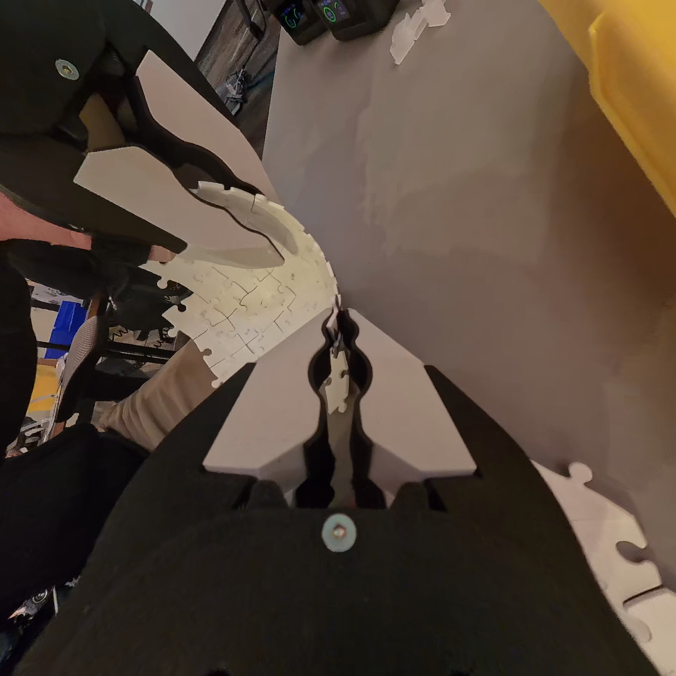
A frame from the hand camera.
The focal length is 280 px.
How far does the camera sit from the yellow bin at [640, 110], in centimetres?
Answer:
Approximately 7.2 cm
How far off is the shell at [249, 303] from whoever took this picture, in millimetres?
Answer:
Approximately 191 mm
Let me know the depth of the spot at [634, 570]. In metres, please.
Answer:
Approximately 0.079 m
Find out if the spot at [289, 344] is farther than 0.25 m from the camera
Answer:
No
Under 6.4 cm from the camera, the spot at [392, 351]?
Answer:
No
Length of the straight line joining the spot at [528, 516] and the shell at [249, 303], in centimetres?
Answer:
Approximately 17.7 cm
